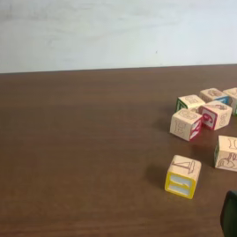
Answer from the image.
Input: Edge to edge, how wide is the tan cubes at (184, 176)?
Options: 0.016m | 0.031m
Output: 0.031m
